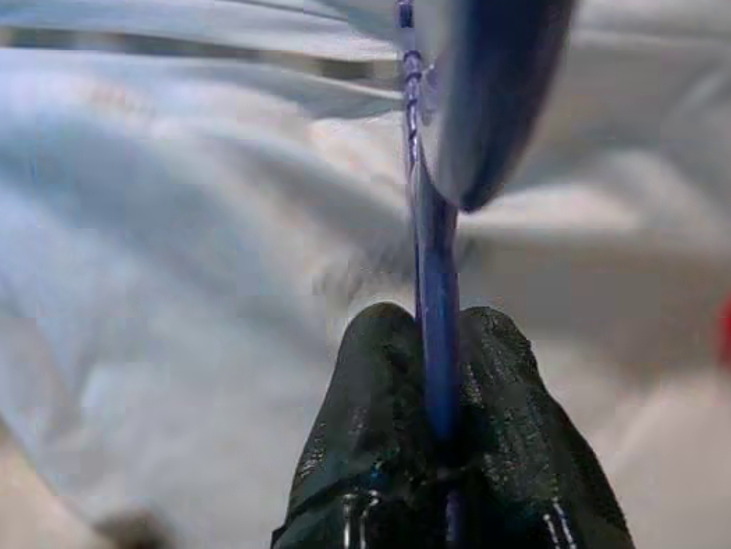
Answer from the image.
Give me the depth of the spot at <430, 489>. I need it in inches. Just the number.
2.4
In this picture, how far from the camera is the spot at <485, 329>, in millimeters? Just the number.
81
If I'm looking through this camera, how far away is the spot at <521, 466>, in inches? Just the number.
2.3
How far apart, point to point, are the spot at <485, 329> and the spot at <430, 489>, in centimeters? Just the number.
2.7
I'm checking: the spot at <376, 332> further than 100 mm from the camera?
no
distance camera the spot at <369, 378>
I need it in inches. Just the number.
2.8
